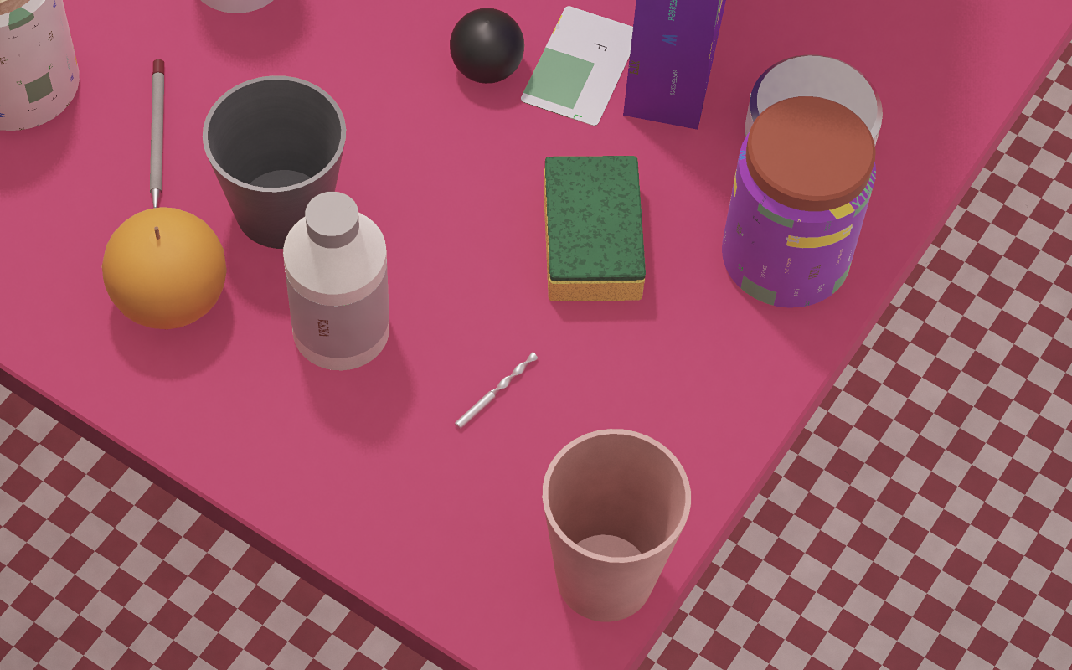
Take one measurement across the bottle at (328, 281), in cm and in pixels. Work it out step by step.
True span: about 5.8 cm
Opposite edges: (286, 284), (387, 277)
Span in the image = sqrt((387 - 286)^2 + (284 - 277)^2) = 101 px
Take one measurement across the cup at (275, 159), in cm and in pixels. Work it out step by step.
True span: about 8.4 cm
Opposite edges: (220, 185), (345, 127)
Span in the image = sqrt((345 - 220)^2 + (185 - 127)^2) = 138 px
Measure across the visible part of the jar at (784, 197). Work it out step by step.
True span: about 7.9 cm
Opposite edges: (734, 183), (863, 220)
Span in the image = sqrt((863 - 734)^2 + (220 - 183)^2) = 134 px
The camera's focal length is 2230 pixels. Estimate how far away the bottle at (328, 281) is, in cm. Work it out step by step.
Depth = focal length * true span / span in the image = 2230 * 5.8 / 101 = 128.1 cm
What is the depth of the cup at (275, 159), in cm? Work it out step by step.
Depth = focal length * true span / span in the image = 2230 * 8.4 / 138 = 135.7 cm
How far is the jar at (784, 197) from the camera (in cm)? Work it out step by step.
Depth = focal length * true span / span in the image = 2230 * 7.9 / 134 = 131.5 cm
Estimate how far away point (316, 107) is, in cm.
136.5
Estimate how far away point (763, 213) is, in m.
1.304
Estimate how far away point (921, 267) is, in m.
2.342
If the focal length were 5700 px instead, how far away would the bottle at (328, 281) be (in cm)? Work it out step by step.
Depth = focal length * true span / span in the image = 5700 * 5.8 / 101 = 327.3 cm
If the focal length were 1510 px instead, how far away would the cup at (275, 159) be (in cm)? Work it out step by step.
Depth = focal length * true span / span in the image = 1510 * 8.4 / 138 = 91.9 cm
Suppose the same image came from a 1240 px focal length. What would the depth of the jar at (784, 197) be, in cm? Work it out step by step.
Depth = focal length * true span / span in the image = 1240 * 7.9 / 134 = 73.1 cm
